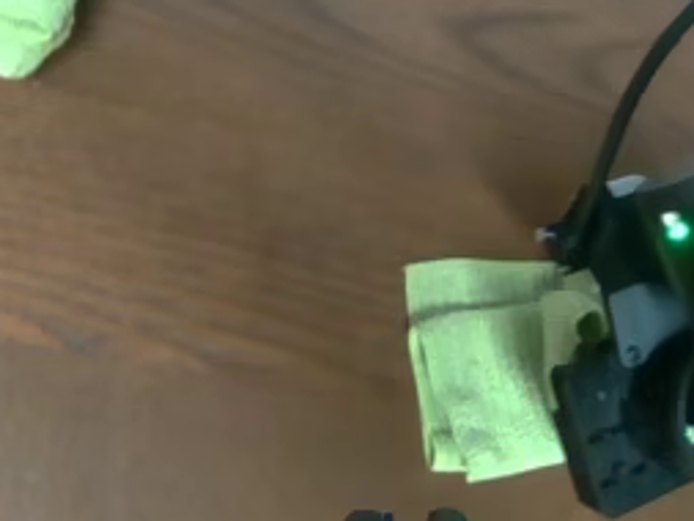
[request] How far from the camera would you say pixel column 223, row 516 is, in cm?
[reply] 44.5 cm
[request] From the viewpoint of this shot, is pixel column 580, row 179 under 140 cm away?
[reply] yes
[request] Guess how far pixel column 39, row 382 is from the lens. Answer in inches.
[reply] 17.5 in
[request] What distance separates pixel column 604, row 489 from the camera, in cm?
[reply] 34.7 cm
